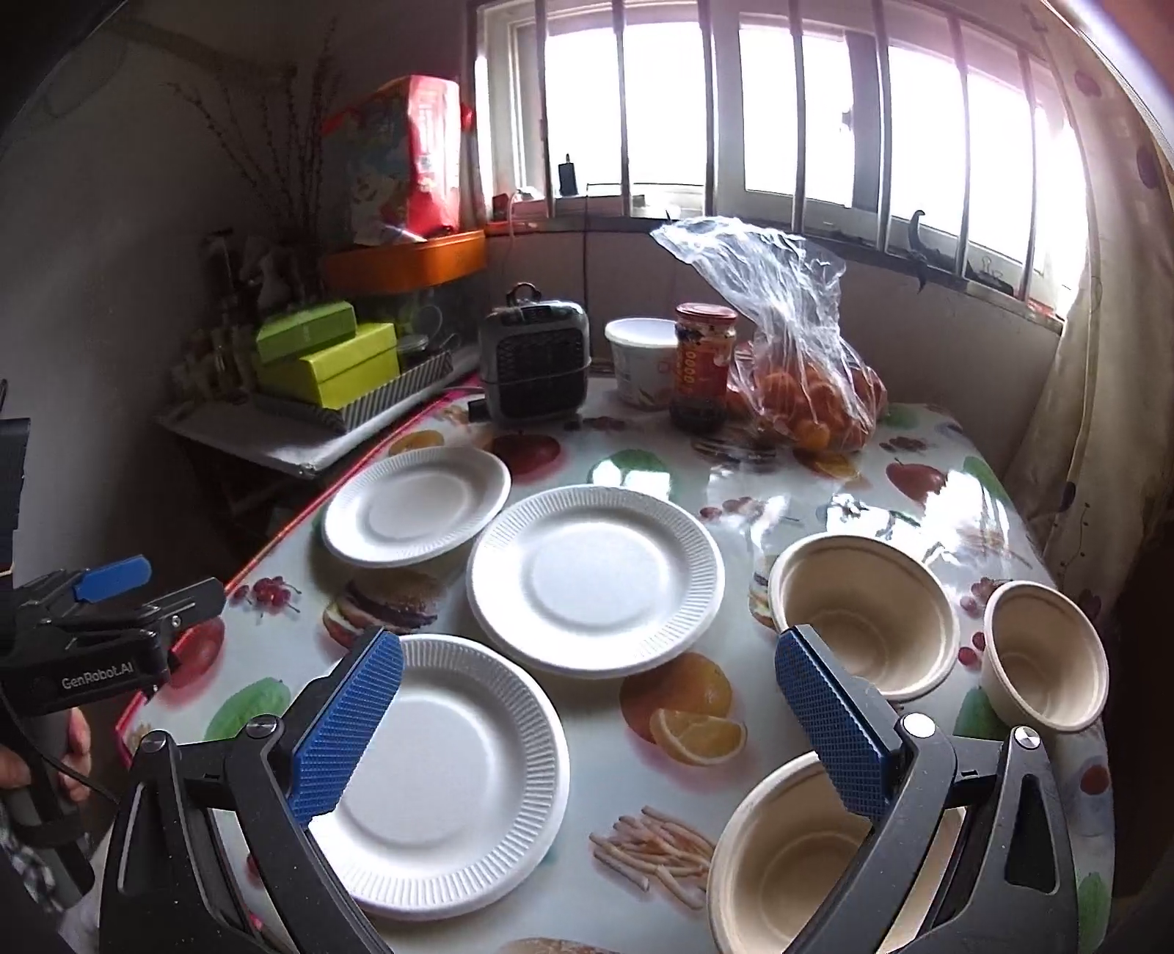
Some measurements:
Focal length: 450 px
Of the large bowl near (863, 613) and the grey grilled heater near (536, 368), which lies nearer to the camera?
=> the large bowl
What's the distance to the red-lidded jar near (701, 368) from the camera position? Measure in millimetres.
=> 443 millimetres
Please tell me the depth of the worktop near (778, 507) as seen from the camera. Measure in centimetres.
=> 37.6 centimetres
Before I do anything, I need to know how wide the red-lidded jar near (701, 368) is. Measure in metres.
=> 0.058 metres
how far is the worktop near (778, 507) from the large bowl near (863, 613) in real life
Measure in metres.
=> 0.136 metres
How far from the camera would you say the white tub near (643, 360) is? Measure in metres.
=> 0.497 metres
